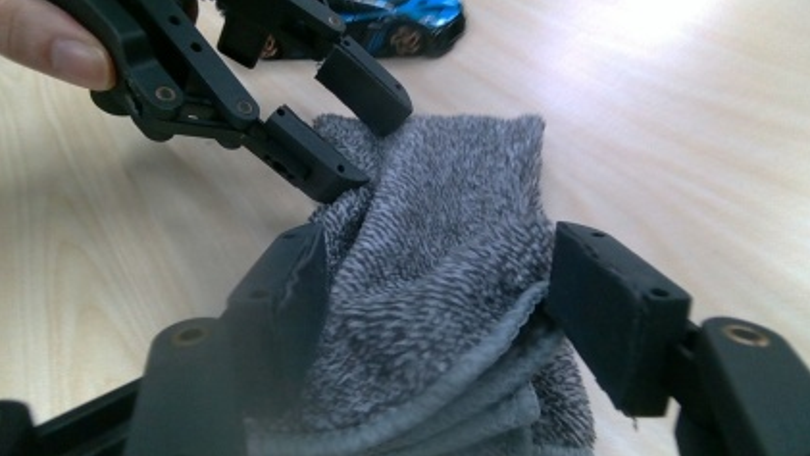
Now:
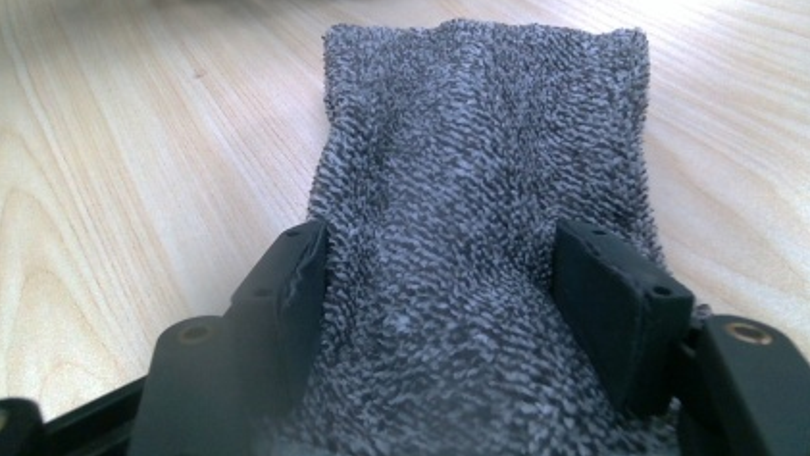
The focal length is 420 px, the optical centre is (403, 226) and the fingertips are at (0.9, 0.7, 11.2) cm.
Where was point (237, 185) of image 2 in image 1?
[243, 236]
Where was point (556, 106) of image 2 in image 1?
[476, 171]
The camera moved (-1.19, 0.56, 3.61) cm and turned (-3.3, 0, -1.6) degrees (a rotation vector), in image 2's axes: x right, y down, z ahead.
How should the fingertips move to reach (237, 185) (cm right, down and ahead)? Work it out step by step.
In image 1: (243, 236)
Lens distortion: small
Without the rotation = (243, 236) rotated by (3.3, 0, 1.6) degrees = (243, 207)
Parallax in y = 207 - 185 = 22 px
Pixels from centre = 207 - 226 = -19 px
Depth = (focal length · move down - pixels from centre · move ahead) / parallax = (420 · 0.56 - (-19) · 3.61) / 22 = (235.2 - (-68.59)) / 22 = 303.79 / 22 = 13.8 cm
Right of the camera = (x - centre x) · depth / focal length = (237 - 403) · 13.8 / 420 = -5.5 cm
Down from the camera = (y - centre y) · depth / focal length = (185 - 226) · 13.8 / 420 = -1.3 cm
Offset = (right, down, depth) - fingertips = (-5.5, -1.3, 13.8) - (0.9, 0.7, 11.2) = (-6.4, -2.0, 2.6) cm
Would closing now pinch that exact spot? no
